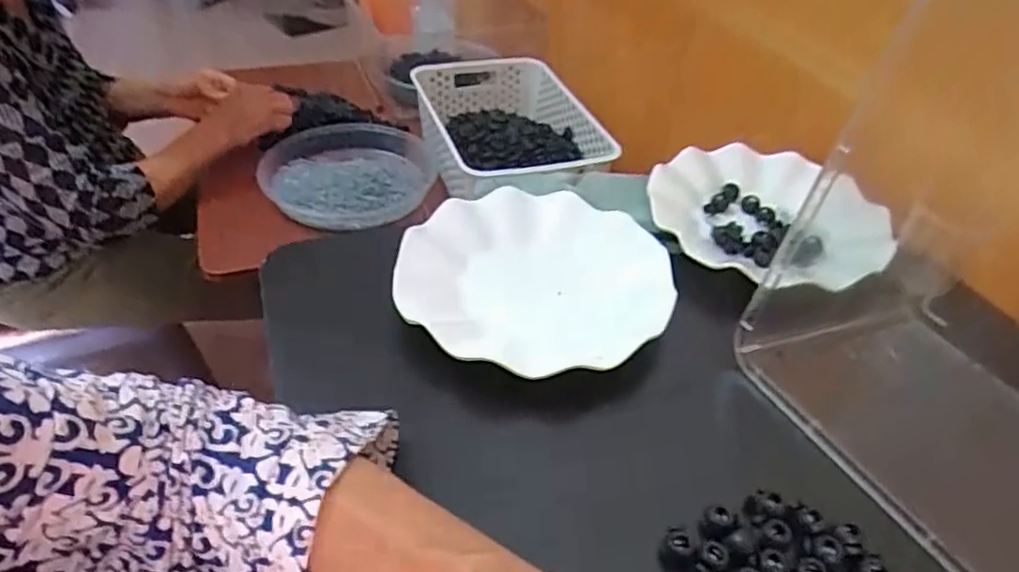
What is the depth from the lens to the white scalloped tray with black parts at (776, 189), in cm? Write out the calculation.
Edge pixels: (648, 199), (897, 243)
Actual span across the view ≈ 20.1 cm
Span in the image = sqrt((897 - 648)^2 + (243 - 199)^2) = 253 px
Focal length ≈ 670 px
Depth = focal length * actual span / span in the image = 670 * 20.1 / 253 = 53.2 cm
